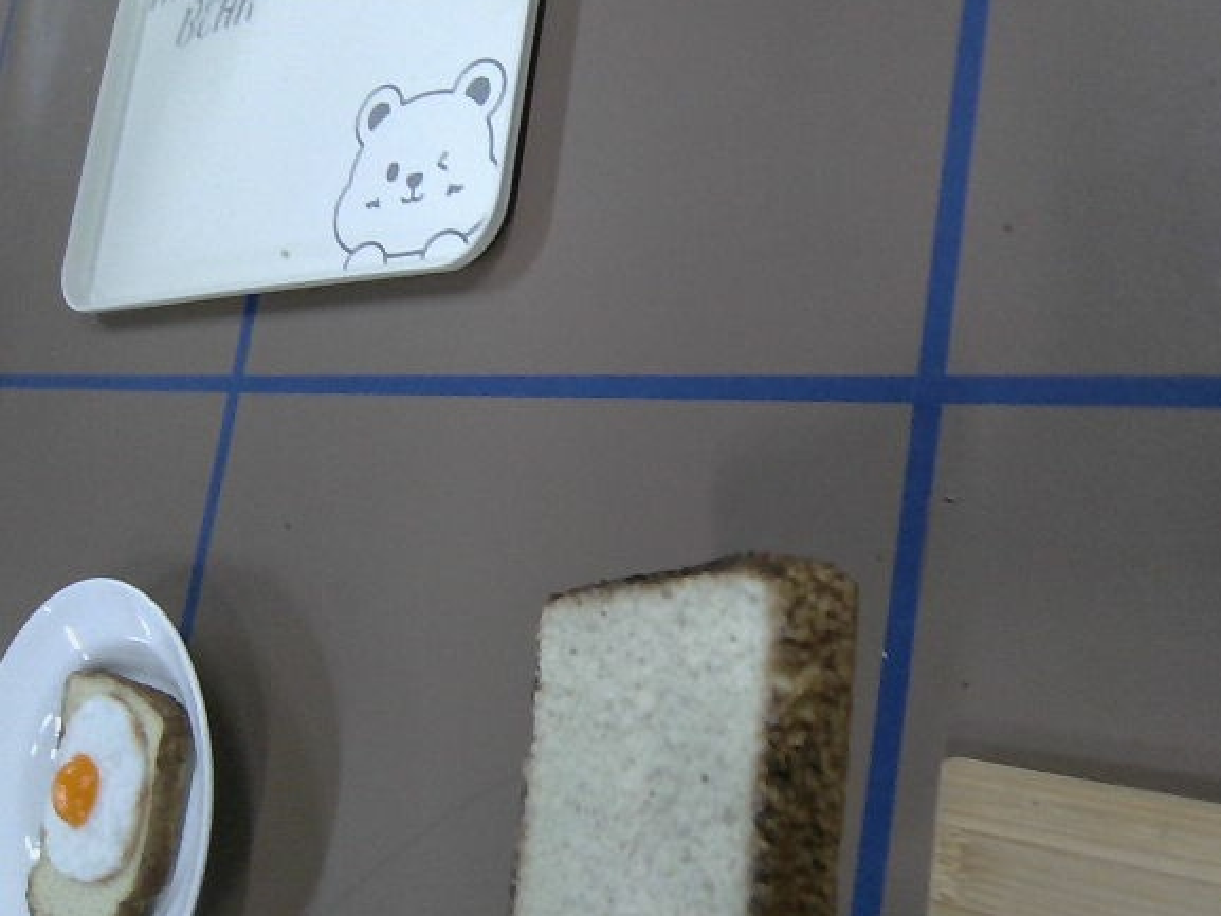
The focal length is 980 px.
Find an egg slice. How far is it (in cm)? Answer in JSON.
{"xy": [92, 819], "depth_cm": 48.5}
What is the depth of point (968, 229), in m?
0.34
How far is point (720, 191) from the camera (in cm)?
40.2
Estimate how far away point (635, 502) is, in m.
0.40
